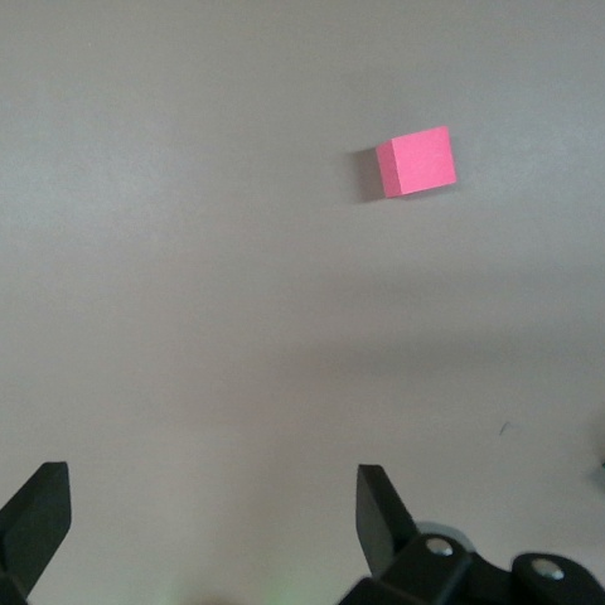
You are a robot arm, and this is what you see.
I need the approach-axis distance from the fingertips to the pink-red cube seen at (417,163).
Approx. 0.361 metres.

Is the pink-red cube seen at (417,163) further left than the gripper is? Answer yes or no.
No.

